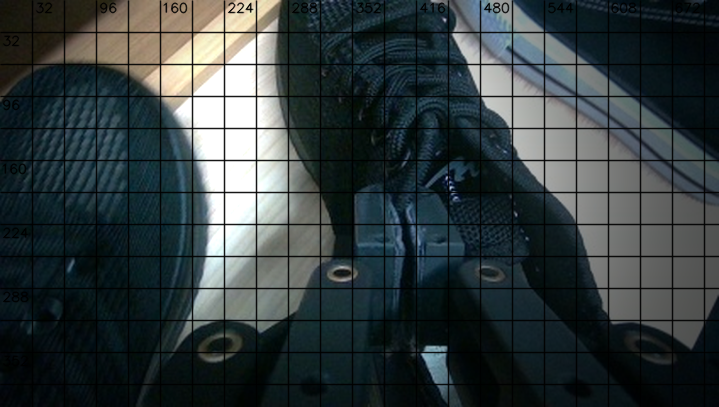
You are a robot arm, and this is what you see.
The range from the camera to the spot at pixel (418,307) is 3 inches.
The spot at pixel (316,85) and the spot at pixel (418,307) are 4 inches apart.
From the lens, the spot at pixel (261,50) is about 9 inches away.
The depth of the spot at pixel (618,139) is 9 inches.
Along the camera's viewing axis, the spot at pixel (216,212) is 8 inches out.
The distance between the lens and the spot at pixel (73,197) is 6 inches.
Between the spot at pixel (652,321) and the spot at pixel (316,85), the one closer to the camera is the spot at pixel (316,85).
